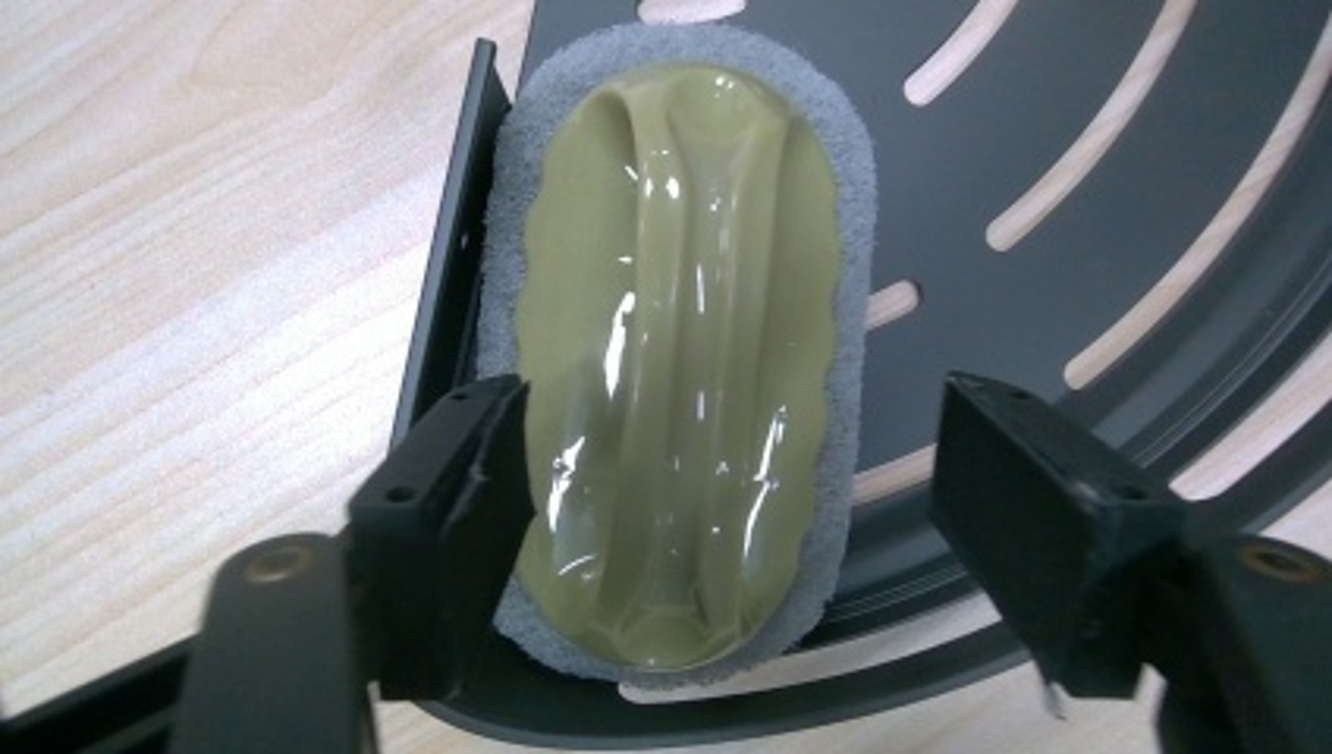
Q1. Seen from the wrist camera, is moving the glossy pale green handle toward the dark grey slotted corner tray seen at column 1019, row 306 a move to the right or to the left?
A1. Right.

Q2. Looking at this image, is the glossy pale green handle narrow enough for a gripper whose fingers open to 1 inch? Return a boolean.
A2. False

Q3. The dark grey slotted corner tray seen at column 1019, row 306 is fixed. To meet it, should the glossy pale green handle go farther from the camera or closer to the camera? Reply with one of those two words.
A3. Farther.

